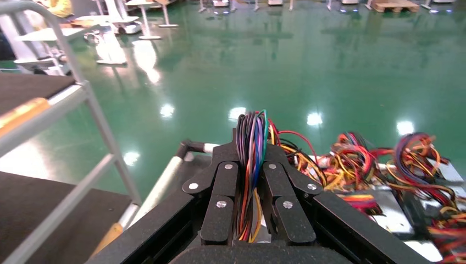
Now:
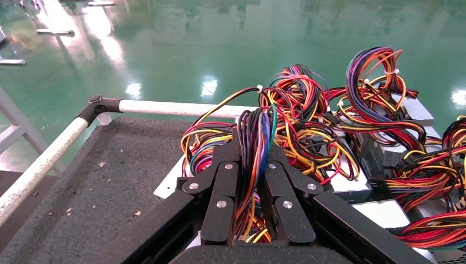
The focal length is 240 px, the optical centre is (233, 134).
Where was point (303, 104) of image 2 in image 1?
[363, 168]
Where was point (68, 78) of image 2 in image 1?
[121, 104]
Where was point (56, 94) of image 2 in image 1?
[112, 119]
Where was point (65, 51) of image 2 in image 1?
[119, 80]
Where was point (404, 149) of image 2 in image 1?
[440, 205]
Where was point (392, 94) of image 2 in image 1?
[428, 159]
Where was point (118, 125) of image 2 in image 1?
[199, 161]
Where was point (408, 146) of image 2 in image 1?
[442, 203]
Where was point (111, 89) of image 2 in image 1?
[156, 116]
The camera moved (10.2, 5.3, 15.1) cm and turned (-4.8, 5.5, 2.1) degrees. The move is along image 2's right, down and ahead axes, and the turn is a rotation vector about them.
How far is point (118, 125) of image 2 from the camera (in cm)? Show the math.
In image 1: (199, 161)
Lens distortion: small
Without the rotation = (199, 161) rotated by (4.8, -5.5, -2.1) degrees = (176, 143)
Shift in x = 176 - 118 = 58 px
Pixels from centre = 176 - 233 = -57 px
Depth = (focal length * move right - pixels from centre * move ahead) / shift = (240 * 10.2 - (-57) * 15.1) / 58 = (2448 - (-860.7)) / 58 = 3308.7 / 58 = 57.0 cm
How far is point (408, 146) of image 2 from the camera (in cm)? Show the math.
In image 1: (442, 203)
Lens distortion: small
Without the rotation = (442, 203) rotated by (4.8, -5.5, -2.1) degrees = (403, 171)
Shift in y = 171 - 146 = 25 px
Pixels from centre = 171 - 134 = 37 px
Depth = (focal length * move down - pixels from centre * move ahead) / shift = (240 * 5.3 - 37 * 15.1) / 25 = (1272 - 558.7) / 25 = 713.3 / 25 = 28.5 cm
